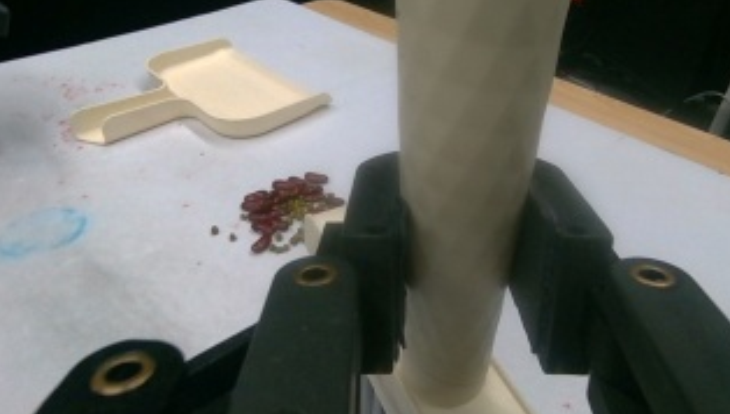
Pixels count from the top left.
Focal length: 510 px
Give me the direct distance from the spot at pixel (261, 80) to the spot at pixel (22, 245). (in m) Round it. 0.25 m
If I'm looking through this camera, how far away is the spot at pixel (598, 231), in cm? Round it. 7 cm
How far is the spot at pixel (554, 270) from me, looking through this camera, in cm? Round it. 7 cm
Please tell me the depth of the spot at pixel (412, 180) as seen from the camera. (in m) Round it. 0.08 m
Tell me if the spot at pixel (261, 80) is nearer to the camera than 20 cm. no
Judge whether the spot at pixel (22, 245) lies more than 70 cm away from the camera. no
